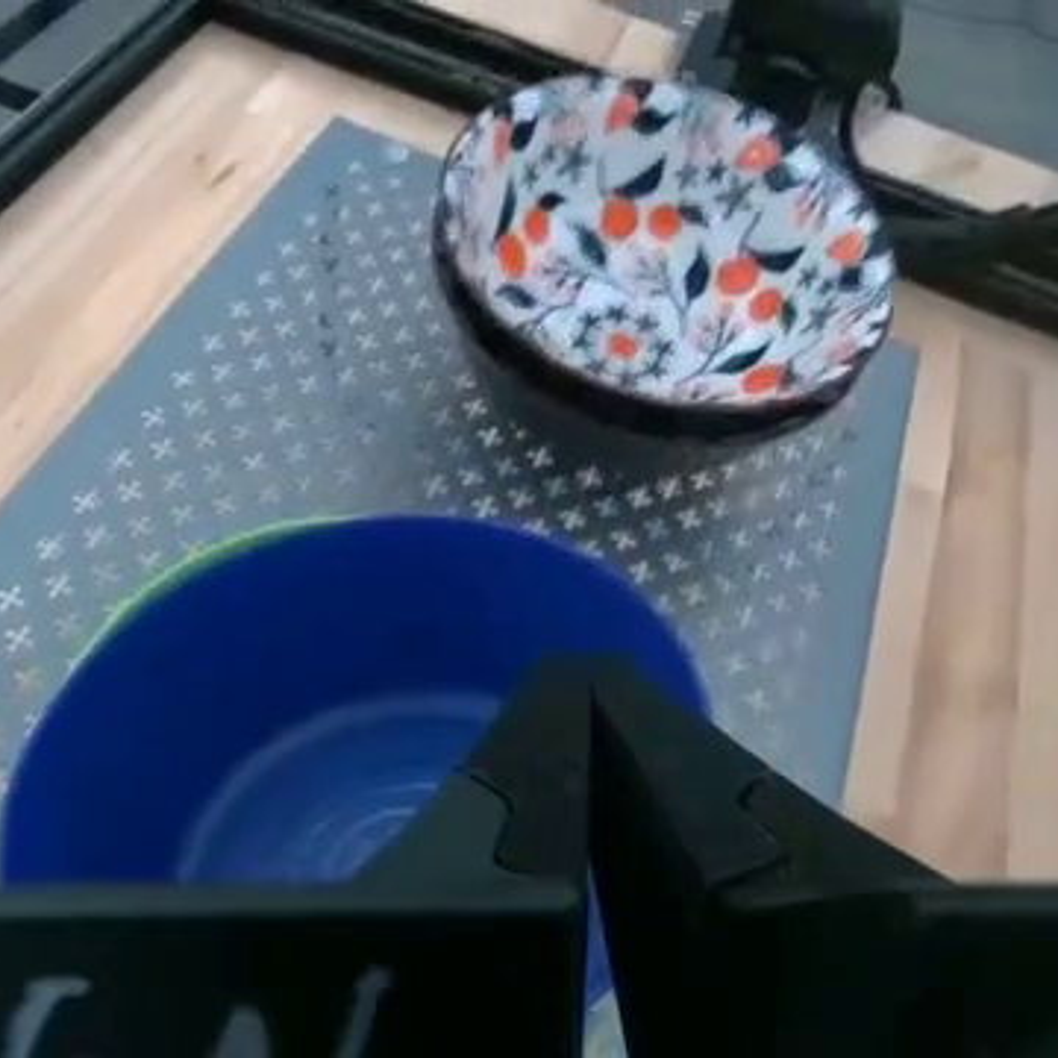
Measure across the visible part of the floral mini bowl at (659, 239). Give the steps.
Real size ≈ 11.9 cm
Opposite edges: (435, 230), (893, 287)
Apparent size = sqrt((893 - 435)^2 + (287 - 230)^2) = 462 px
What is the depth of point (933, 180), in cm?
67.0
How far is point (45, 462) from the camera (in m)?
0.254
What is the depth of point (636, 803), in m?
0.078
